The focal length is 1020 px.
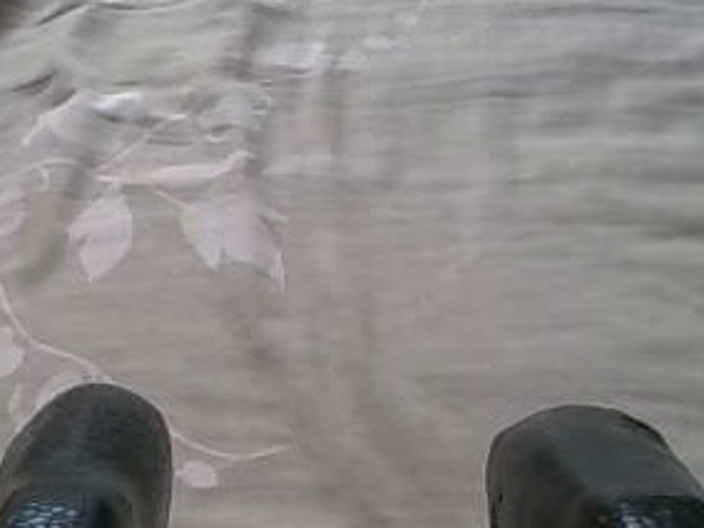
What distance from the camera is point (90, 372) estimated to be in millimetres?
271

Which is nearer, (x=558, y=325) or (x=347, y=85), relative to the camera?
(x=558, y=325)

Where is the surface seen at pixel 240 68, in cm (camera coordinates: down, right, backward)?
(-6.9, -4.1, -36.9)

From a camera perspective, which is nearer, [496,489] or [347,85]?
[496,489]

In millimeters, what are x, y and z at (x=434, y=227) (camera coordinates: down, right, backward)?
(-10, 25, -318)

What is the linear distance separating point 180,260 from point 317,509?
95 mm

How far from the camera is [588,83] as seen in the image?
36.8 centimetres

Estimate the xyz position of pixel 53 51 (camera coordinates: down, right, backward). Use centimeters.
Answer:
(-7.8, -11.1, -37.4)

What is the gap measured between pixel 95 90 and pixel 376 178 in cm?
10.8

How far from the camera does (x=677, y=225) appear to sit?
321 mm

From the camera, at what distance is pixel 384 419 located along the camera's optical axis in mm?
267

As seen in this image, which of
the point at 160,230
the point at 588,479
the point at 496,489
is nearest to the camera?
the point at 588,479

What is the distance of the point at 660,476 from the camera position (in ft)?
0.26

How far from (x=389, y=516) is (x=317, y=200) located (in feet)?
0.38

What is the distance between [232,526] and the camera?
242 mm

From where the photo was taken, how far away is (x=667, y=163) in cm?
34.1

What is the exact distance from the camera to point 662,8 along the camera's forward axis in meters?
0.40

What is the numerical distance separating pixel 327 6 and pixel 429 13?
39 millimetres

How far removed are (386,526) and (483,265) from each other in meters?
0.10

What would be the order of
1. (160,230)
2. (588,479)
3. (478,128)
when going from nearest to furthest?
(588,479) → (160,230) → (478,128)

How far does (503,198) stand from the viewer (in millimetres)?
327

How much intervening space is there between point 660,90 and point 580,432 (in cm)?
29.7

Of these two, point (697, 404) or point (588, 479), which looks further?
point (697, 404)
